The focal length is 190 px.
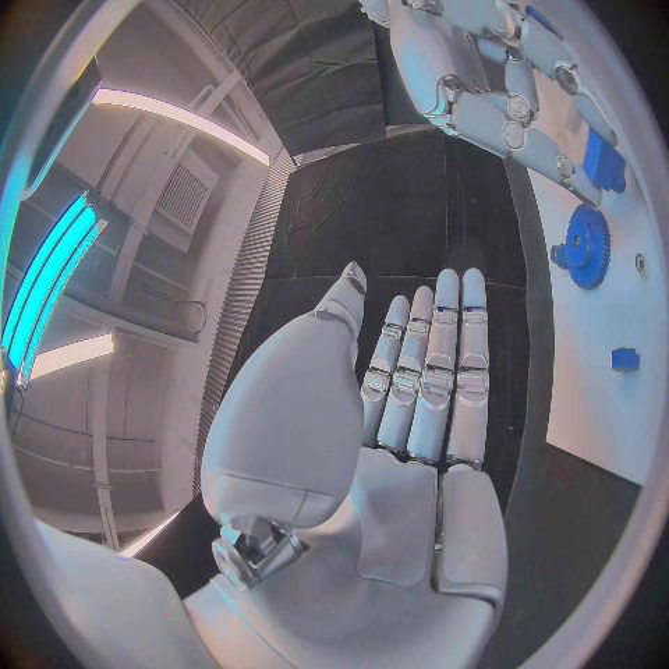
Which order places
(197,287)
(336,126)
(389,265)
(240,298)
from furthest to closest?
(197,287), (240,298), (336,126), (389,265)

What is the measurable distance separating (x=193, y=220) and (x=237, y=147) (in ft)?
2.804

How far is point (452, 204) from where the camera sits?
621mm

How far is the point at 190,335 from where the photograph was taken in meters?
1.468

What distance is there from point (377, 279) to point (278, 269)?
2.059ft

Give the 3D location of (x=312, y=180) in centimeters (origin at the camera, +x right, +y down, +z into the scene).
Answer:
(-16.3, -83.8, 108.7)

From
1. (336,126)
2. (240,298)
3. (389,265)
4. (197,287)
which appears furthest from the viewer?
(197,287)

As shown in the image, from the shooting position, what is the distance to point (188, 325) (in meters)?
1.506

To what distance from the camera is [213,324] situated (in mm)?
1384

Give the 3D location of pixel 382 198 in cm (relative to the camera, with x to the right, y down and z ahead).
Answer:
(21.7, -53.6, 80.0)

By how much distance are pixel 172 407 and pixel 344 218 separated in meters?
1.954

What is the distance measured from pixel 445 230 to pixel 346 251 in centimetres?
44.3

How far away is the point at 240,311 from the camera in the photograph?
123.6cm

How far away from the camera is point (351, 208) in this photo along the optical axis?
881mm

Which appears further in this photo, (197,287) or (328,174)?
(197,287)

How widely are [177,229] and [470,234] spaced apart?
2.425 m

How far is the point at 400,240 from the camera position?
2.367 ft

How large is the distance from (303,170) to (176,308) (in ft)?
5.463

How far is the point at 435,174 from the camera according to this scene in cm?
67.5

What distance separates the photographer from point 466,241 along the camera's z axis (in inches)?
22.82

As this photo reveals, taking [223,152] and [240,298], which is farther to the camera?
[223,152]

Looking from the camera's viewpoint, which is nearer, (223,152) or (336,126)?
(336,126)

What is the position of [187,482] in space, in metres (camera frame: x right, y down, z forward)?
(-1.298, 1.006, 1.148)
